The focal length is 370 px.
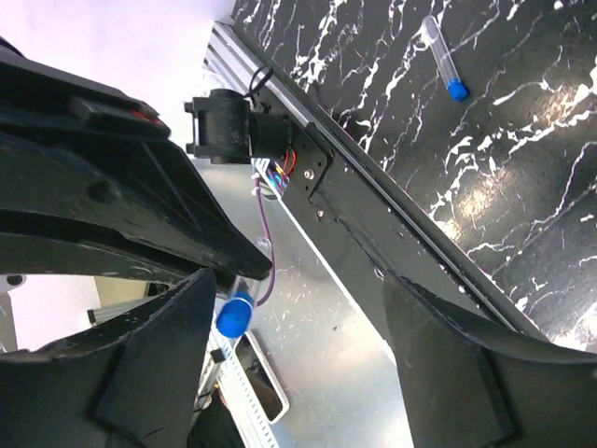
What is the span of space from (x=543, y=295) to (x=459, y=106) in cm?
18.2

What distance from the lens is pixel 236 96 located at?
17.28 inches

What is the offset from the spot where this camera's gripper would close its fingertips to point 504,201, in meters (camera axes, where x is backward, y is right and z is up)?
(-0.168, 0.178, 0.043)

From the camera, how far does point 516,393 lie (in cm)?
5.5

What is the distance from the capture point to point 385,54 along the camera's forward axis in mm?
396

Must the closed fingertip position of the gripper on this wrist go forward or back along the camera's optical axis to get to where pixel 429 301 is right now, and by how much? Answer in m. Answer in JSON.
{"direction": "back", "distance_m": 0.045}

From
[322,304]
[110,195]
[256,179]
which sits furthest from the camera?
[256,179]

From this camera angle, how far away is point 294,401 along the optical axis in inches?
22.80

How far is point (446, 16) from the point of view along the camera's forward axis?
34.2cm

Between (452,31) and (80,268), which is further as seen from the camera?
(452,31)

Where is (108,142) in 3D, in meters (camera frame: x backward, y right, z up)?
(-0.139, -0.074, 0.033)

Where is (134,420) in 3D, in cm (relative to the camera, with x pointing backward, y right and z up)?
(-7.5, -3.5, -4.0)

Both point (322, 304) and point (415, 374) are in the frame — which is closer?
point (415, 374)

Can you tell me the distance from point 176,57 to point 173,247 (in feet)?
2.169

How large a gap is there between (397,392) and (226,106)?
1.261ft

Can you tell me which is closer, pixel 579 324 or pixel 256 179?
pixel 579 324

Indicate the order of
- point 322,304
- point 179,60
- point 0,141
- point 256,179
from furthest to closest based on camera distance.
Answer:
point 179,60 > point 256,179 > point 322,304 > point 0,141

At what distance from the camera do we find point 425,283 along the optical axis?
381 mm

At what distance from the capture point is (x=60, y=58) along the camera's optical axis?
1.915 feet

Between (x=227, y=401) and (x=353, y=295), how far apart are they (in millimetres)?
468

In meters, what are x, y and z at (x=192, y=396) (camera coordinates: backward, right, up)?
(-0.114, -0.034, -0.053)

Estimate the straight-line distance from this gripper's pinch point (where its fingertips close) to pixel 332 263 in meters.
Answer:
0.338

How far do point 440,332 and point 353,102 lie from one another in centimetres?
39.6

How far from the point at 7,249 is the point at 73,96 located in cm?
5.9

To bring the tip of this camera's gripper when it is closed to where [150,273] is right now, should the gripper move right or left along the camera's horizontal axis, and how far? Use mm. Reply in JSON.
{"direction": "left", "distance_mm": 60}

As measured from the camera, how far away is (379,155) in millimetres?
415

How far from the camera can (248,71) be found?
0.601 meters
